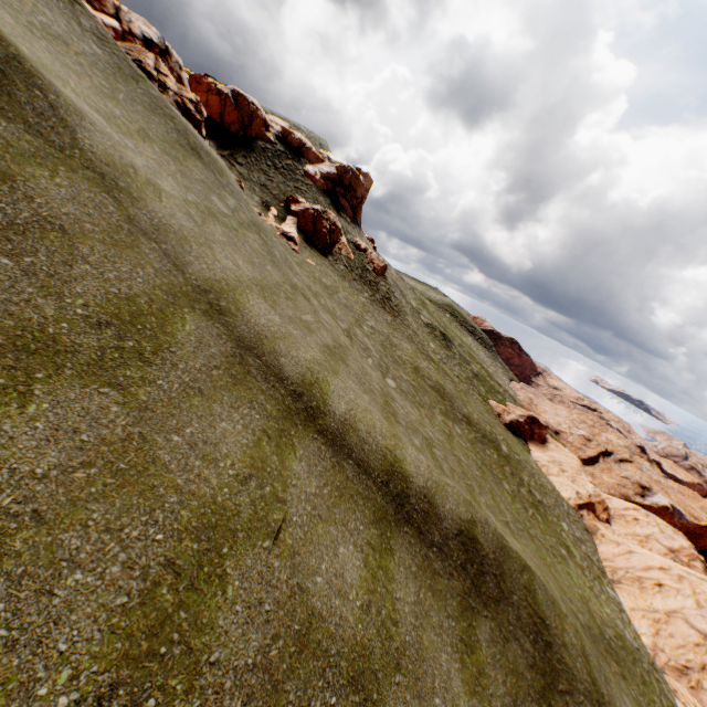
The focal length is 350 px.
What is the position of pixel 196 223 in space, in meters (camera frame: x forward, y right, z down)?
(10.26, -4.57, -3.77)

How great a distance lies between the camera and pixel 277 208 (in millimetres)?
32625

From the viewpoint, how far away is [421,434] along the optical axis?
17.2m

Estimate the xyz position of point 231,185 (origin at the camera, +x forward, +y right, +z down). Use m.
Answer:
(17.17, -5.93, -8.18)

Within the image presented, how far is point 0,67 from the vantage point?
658 cm

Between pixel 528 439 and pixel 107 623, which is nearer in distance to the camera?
pixel 107 623

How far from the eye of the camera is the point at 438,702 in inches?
252

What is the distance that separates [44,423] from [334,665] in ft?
16.6

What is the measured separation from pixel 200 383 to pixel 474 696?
333 inches

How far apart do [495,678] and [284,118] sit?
165 feet

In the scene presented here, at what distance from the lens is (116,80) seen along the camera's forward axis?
1280 centimetres

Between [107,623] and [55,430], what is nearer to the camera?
[107,623]

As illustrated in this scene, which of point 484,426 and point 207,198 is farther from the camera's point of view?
point 484,426

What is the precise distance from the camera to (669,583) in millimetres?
25375

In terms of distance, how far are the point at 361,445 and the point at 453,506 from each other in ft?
12.5

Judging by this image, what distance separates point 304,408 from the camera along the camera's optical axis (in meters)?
8.50

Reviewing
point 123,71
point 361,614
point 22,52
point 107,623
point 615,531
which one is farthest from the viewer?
point 615,531

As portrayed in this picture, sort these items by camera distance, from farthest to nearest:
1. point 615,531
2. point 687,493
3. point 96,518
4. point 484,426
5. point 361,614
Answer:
point 687,493
point 615,531
point 484,426
point 361,614
point 96,518

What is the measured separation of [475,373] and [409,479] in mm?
43683

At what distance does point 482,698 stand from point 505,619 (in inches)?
99.5

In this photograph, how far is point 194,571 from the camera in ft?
14.5

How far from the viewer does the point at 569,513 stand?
31.9 meters

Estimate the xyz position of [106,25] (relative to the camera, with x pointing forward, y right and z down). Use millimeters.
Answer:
(19625, -13707, -18184)
